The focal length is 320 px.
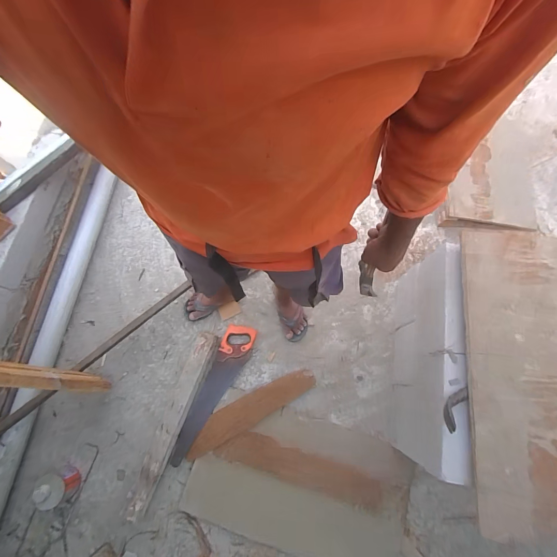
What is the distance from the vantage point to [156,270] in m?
1.269

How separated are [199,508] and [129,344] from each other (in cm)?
60.2

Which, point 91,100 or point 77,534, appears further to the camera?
point 77,534

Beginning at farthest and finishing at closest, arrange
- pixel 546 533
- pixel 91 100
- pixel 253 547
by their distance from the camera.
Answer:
pixel 253 547 > pixel 546 533 > pixel 91 100

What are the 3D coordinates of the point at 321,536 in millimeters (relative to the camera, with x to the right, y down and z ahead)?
(139, 830, 1017)

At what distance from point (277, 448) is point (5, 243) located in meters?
1.135

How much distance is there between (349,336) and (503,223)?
74.1 centimetres

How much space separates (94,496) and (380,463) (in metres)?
0.949

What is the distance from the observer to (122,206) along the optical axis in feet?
4.399

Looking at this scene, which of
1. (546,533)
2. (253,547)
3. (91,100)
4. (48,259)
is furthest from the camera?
(48,259)

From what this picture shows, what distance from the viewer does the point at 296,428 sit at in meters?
1.066

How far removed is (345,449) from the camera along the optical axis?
106.2 centimetres

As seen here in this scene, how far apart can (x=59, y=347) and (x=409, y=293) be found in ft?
4.204

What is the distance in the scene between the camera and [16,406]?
105.1cm

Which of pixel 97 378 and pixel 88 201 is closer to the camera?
pixel 97 378

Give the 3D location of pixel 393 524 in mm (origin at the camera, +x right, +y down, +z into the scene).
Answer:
(373, 800, 1028)

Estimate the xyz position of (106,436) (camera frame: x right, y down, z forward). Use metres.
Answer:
(-0.595, 0.545, 1.093)

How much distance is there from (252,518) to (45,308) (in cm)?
103.8

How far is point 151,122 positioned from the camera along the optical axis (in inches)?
7.07

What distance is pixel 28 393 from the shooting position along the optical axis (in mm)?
1072

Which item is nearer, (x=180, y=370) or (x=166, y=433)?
(x=166, y=433)

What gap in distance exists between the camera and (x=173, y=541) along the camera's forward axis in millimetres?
1005

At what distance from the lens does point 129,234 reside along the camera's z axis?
1.316m
